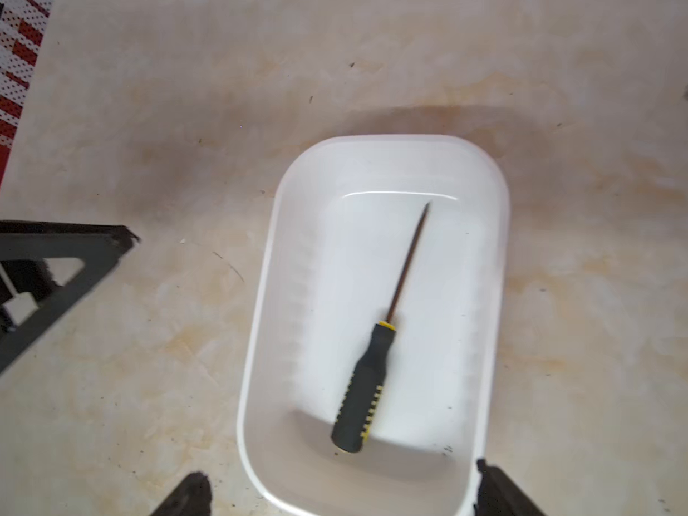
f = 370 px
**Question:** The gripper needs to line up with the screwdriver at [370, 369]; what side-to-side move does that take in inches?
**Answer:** Right 0.9 inches

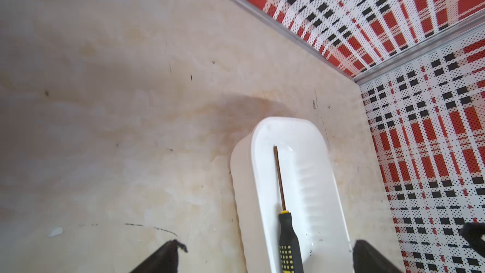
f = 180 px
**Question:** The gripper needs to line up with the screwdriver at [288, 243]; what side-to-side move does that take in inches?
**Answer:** Right 1.4 inches

